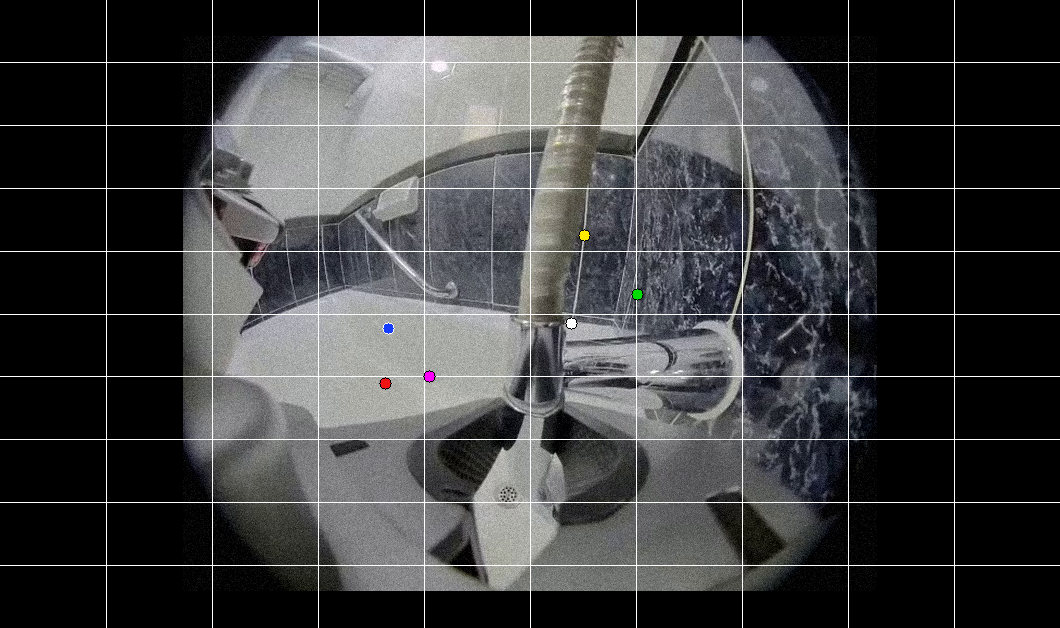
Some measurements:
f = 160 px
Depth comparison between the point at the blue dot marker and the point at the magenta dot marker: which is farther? the point at the blue dot marker
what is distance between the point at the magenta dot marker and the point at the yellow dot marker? around 45.3 centimeters
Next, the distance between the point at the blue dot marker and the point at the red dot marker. around 23.6 centimeters
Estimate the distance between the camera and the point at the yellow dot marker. around 34.7 centimeters
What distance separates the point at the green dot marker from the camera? around 26.4 centimeters
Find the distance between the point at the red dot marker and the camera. around 26.8 centimeters
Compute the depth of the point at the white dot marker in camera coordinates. around 42.3 centimeters
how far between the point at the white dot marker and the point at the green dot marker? around 19.0 centimeters
